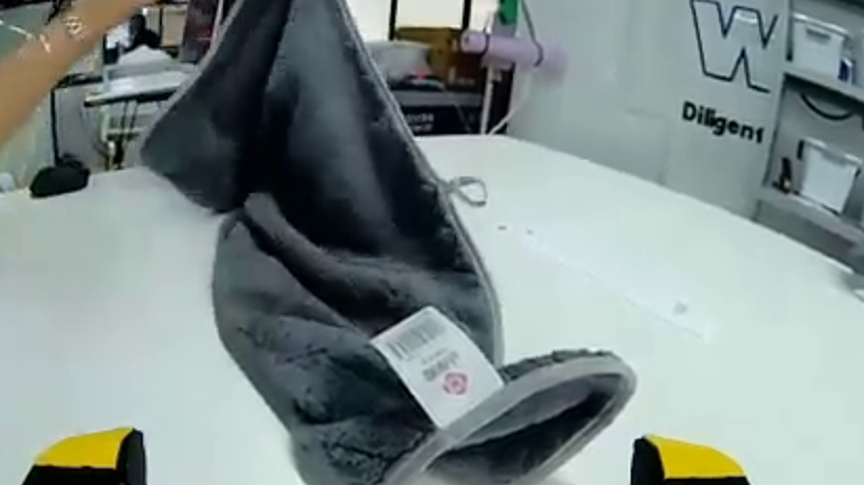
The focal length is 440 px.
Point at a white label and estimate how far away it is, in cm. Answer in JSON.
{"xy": [425, 349], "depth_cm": 14.7}
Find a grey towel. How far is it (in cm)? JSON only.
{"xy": [295, 299], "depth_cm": 29.0}
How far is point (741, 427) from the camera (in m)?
0.213
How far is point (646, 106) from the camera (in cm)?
219.9
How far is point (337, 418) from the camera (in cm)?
19.5
